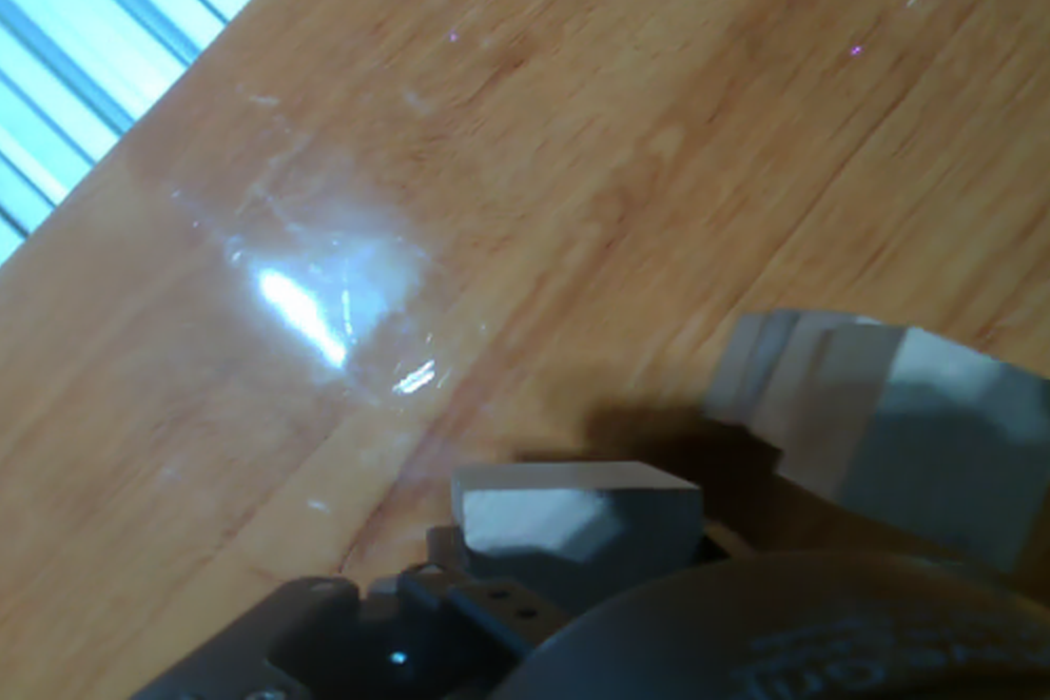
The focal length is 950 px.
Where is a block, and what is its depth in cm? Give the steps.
Location: (928, 426)
Edge pixels: (889, 524), (962, 346)
Apparent span = √((962 - 889)² + (524 - 346)²) = 192 px
True span ≈ 4.9 cm
Depth = focal length × true span / apparent span = 950 × 4.9 / 192 = 24.2 cm
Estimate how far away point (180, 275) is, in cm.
44.4
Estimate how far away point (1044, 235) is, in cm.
43.5
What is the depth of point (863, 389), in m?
0.256
